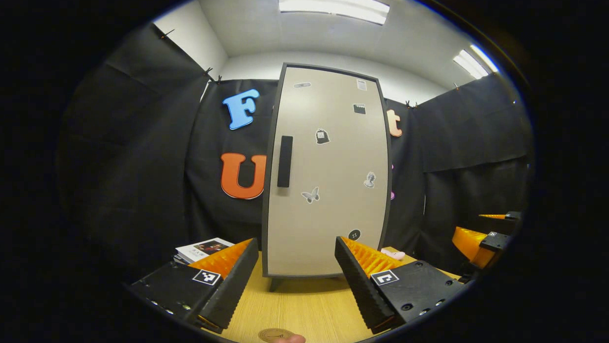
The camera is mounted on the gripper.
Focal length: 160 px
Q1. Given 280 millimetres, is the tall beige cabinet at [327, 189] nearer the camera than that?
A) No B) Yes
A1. A

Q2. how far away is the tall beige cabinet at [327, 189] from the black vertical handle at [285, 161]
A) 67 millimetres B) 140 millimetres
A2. B

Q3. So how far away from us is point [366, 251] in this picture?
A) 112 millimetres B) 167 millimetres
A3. A

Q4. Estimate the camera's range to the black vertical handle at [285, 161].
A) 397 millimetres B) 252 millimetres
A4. A

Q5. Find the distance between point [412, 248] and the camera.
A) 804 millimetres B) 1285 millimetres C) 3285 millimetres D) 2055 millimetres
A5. A

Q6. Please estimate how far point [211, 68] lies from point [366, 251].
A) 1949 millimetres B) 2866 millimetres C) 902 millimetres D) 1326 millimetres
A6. D

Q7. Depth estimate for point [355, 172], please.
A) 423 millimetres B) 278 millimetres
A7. A

